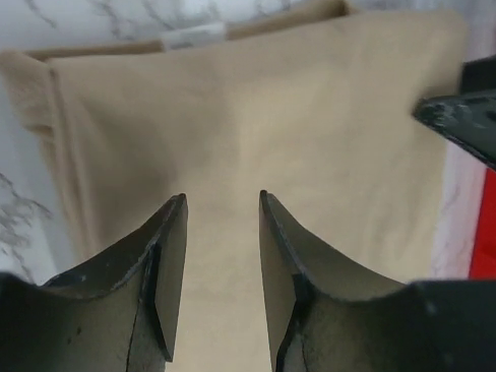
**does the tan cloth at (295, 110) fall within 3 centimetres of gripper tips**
no

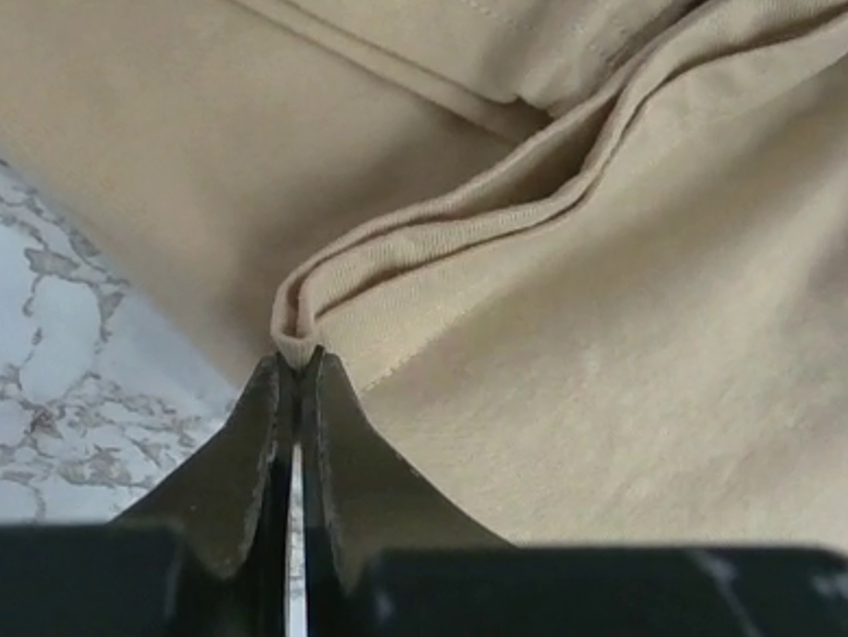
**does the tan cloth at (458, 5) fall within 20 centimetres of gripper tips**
yes

